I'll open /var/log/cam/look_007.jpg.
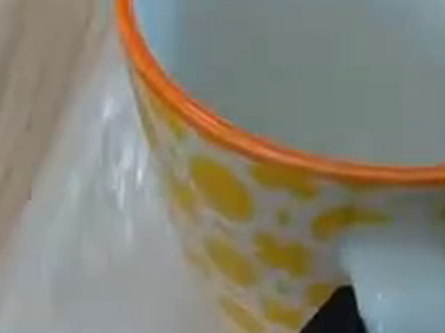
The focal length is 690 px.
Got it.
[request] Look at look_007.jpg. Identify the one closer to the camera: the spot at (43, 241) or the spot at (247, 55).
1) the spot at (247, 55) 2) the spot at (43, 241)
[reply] 1
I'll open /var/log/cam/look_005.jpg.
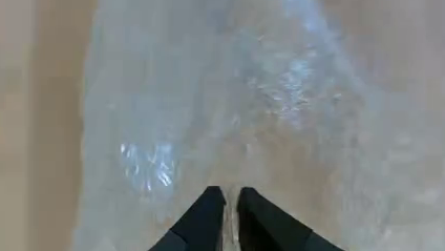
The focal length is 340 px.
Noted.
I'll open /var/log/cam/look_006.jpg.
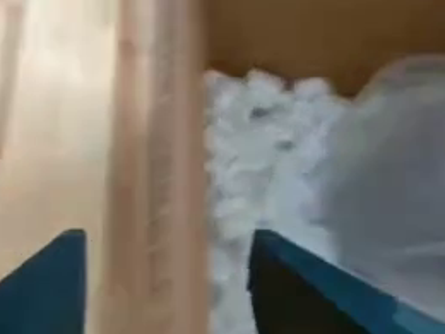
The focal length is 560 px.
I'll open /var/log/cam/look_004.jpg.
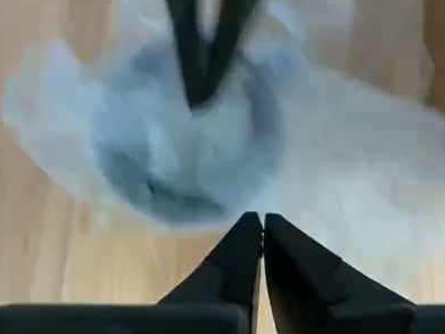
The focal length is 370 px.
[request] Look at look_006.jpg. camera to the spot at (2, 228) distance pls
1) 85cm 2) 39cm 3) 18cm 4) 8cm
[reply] 2
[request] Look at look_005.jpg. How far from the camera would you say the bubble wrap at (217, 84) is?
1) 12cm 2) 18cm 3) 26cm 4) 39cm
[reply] 2
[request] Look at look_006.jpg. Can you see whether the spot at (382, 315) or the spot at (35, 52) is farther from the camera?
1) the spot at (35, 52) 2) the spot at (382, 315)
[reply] 1
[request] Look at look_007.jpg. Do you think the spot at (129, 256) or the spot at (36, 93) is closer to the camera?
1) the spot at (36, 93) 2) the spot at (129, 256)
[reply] 2
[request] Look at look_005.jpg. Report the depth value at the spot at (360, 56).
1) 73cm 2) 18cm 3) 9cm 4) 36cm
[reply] 2
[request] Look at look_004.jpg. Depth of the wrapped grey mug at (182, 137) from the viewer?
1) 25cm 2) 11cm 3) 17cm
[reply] 1
